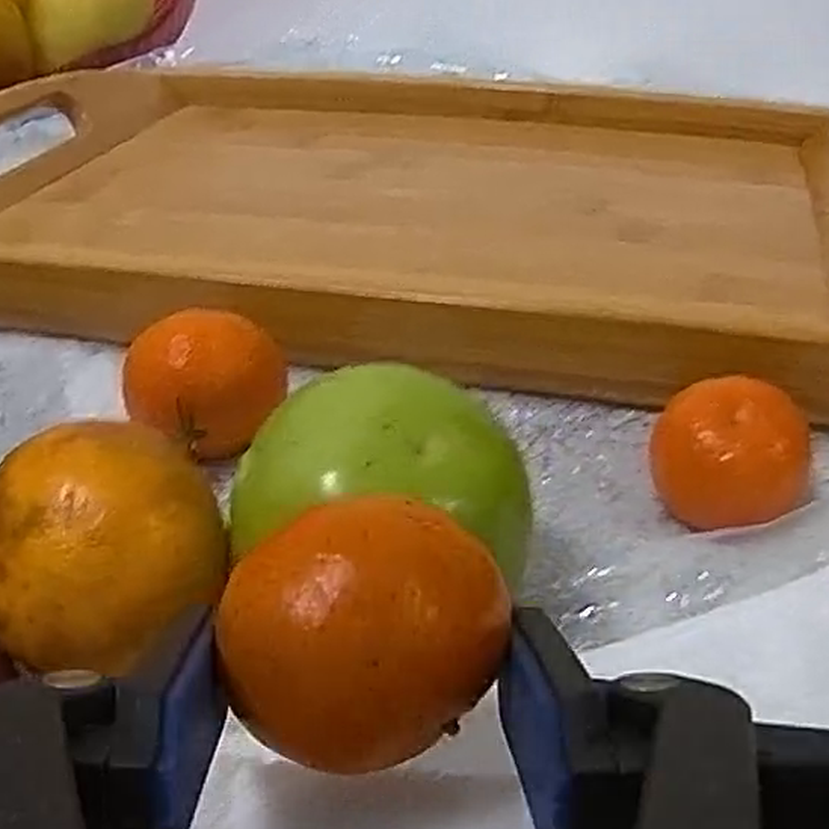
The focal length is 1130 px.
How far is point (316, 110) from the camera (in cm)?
53.7
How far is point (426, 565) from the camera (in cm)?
12.8
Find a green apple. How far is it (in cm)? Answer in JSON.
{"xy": [355, 432], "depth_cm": 20.0}
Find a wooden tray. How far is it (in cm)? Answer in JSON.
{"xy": [556, 240], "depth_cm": 36.9}
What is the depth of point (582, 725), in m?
0.101
